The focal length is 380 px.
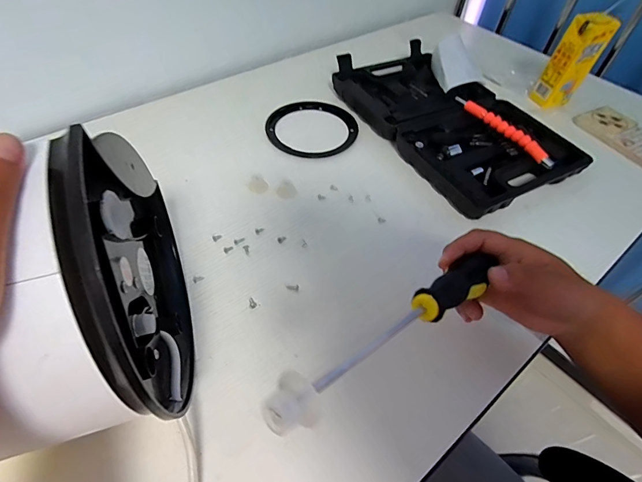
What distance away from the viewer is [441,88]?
0.63 m

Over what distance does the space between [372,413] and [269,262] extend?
178 millimetres

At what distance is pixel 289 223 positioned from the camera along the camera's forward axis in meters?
0.44

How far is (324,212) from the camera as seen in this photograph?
45.1 centimetres

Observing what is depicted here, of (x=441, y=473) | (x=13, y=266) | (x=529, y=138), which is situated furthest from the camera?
(x=529, y=138)

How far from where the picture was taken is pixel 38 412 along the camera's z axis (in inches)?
7.09

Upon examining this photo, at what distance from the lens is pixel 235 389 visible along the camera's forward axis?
316 millimetres

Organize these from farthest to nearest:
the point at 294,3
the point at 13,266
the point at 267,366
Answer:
the point at 294,3, the point at 267,366, the point at 13,266

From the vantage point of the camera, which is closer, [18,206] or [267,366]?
[18,206]

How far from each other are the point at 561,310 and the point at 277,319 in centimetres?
23.6

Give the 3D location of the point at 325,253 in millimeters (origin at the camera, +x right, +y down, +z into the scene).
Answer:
(5, 13, 409)

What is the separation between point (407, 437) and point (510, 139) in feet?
1.34

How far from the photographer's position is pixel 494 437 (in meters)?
0.56

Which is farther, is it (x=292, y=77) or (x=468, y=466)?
(x=292, y=77)

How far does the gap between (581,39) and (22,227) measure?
2.358ft

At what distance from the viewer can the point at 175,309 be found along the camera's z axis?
1.077ft

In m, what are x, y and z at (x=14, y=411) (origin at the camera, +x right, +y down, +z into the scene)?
(-0.143, 0.079, 0.175)

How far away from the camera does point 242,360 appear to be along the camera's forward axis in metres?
0.33

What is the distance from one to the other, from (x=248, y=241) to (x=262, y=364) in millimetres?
141

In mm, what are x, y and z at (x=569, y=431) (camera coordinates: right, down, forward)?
(327, 250, 495)

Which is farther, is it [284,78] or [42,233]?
[284,78]

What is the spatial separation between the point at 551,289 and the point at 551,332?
2.38 inches

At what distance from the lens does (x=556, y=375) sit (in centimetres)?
50.6
